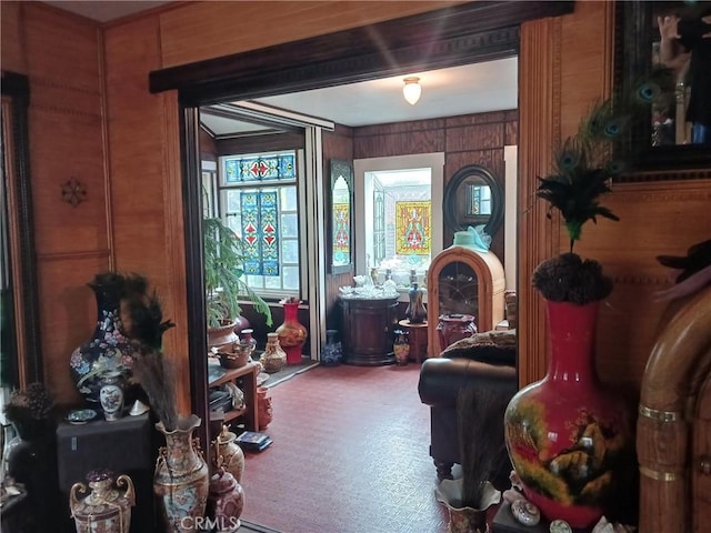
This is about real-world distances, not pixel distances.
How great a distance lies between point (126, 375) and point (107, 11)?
64.6 inches

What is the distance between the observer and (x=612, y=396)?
4.61ft

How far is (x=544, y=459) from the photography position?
1364 mm

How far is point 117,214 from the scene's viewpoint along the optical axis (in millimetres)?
2660

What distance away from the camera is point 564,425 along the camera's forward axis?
1347 mm

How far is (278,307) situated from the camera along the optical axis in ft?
19.6

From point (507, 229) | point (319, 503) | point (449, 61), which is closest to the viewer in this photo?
point (449, 61)

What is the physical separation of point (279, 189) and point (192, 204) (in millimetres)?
3469

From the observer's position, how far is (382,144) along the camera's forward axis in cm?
584

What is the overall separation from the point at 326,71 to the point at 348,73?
0.10 meters

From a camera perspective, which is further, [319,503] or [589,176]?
[319,503]

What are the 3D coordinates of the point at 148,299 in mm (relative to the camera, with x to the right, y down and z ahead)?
(-979, 155, 2551)

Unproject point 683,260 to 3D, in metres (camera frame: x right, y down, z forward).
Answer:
(0.77, -0.01, 1.27)

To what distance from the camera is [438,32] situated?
179 cm

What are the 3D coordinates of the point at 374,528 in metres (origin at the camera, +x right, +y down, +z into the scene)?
(0.09, 1.24, 2.57)

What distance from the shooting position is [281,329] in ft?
18.0

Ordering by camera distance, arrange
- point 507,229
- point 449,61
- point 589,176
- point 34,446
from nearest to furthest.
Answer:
point 589,176 < point 449,61 < point 34,446 < point 507,229

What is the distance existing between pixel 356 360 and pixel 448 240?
5.11ft

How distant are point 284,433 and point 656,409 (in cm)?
289

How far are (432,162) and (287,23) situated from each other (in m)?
3.61

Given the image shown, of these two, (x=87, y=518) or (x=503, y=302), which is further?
(x=503, y=302)

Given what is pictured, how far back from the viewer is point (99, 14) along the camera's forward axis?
248cm

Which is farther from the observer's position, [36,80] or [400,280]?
[400,280]
